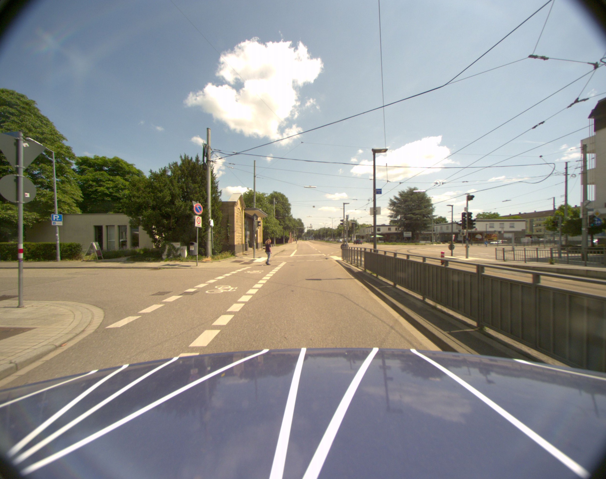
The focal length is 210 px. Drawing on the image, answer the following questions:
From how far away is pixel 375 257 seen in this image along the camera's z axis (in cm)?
749

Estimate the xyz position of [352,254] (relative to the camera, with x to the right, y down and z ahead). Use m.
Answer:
(2.59, 0.67, 11.30)

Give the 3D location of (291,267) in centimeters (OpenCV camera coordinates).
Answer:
(-74, 149, 1257)

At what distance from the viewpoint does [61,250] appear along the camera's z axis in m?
13.2

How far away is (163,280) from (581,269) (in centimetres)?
1681

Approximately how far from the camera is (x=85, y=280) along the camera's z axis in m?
8.17

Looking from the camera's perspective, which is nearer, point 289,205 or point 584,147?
point 584,147

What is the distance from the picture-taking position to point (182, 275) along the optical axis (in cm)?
929

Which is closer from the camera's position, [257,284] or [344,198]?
[257,284]

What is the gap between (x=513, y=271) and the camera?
8.40 meters

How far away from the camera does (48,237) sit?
1791cm

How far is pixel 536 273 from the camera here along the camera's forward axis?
810 cm

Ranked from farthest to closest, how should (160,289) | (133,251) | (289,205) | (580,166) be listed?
(289,205) > (580,166) > (133,251) > (160,289)

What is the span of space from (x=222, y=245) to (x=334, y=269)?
11470mm

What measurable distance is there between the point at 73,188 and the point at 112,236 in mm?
8132

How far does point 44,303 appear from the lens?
17.8ft

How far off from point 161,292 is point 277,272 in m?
4.92

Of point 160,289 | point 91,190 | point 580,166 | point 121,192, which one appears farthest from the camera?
point 121,192

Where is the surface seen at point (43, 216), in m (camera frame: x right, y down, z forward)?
(-20.76, -2.00, 16.92)

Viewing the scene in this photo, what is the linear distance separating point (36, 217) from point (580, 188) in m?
45.2

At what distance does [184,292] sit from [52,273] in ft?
28.5

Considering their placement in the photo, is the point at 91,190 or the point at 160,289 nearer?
the point at 160,289

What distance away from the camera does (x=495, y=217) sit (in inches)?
2426
